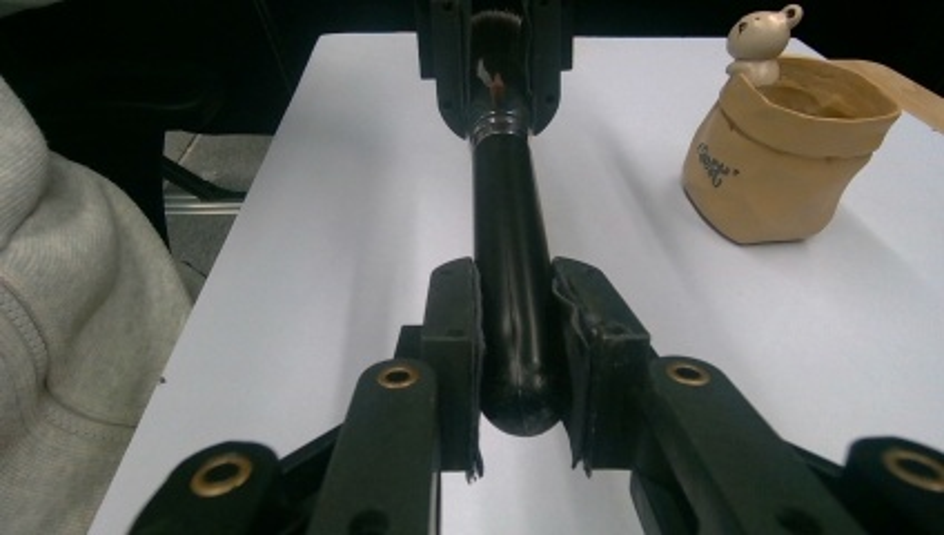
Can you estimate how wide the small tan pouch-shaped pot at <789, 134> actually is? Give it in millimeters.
~74 mm

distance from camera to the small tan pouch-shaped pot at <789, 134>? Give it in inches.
~9 in

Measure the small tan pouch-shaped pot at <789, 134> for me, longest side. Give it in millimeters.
~104 mm

